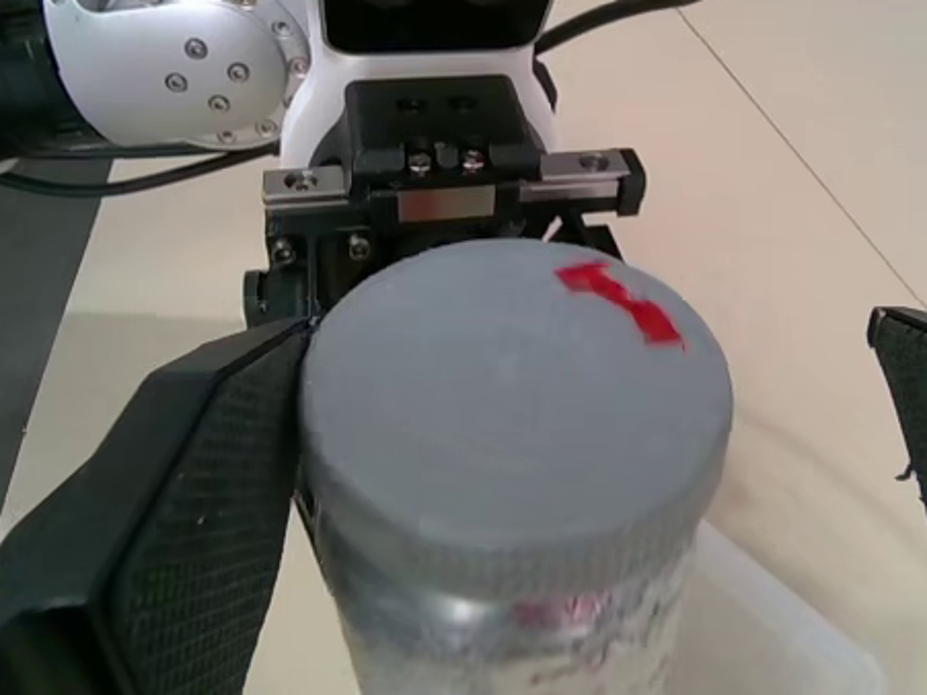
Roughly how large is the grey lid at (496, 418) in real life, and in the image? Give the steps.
Physical span ≈ 4.5 cm
Opposite edges: (303, 418), (730, 418)
Span in the image = 730 - 303 = 427 px
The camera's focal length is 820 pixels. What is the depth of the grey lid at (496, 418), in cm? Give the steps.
Distance from the camera = focal length · physical span / span in the image = 820 · 4.5 / 427 = 8.6 cm
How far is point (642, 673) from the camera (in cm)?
9.0
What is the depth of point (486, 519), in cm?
7.4
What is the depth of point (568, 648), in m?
0.08
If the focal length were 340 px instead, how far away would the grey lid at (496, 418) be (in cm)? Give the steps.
Distance from the camera = focal length · physical span / span in the image = 340 · 4.5 / 427 = 3.6 cm
